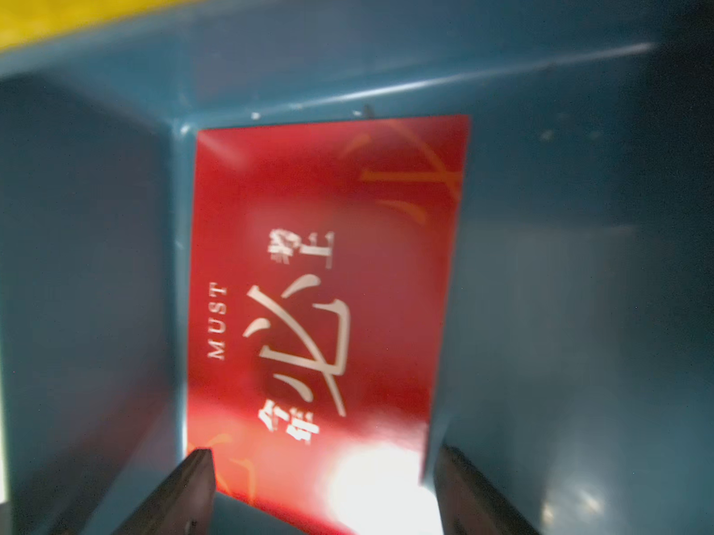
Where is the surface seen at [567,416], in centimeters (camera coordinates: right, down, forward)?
(5.7, 3.8, 8.6)

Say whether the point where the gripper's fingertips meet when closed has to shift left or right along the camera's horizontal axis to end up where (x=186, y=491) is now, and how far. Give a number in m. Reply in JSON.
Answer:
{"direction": "left", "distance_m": 0.033}

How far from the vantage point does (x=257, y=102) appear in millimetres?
96

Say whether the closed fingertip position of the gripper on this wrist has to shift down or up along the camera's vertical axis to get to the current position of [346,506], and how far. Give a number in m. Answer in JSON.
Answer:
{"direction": "down", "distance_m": 0.020}

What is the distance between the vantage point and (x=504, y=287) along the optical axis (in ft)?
0.29

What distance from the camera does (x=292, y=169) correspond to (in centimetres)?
9.6

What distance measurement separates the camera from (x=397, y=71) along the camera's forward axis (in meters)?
0.09

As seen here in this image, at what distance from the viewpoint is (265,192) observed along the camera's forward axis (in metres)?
0.10

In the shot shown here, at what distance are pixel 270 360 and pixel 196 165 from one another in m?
0.07

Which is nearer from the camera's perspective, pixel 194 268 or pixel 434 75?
pixel 434 75

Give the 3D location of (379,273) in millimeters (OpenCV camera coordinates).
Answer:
(6, 2, 91)

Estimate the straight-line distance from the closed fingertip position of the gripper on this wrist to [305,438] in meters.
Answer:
0.01

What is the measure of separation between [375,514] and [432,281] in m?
0.07

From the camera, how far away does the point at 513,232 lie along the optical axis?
85 mm

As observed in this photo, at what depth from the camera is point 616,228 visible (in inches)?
3.30

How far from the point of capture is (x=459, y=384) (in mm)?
89

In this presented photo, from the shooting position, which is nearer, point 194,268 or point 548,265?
point 548,265

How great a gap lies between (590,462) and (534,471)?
14mm

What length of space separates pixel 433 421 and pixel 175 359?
0.320 feet

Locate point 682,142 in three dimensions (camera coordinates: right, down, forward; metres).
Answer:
(0.076, -0.027, 0.080)

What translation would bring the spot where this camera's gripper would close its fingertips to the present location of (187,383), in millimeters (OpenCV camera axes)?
(-58, -11, 19)

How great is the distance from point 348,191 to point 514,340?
0.06m

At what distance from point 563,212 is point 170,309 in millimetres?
130

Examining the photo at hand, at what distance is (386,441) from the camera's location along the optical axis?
93 millimetres
